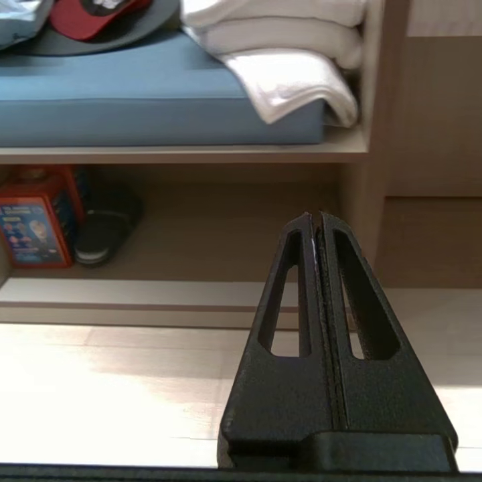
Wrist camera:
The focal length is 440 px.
How broad is the black pale-soled shoe @ column 113, row 211? No need to be exact. Answer: 11 cm
What's the depth to the black pale-soled shoe @ column 113, row 211? No need to be exact. Answer: 107 cm
Let me check the distance from the blue cushion @ column 152, row 94 to the black pale-soled shoe @ column 113, row 211. No need to be exact. Answer: 47 cm
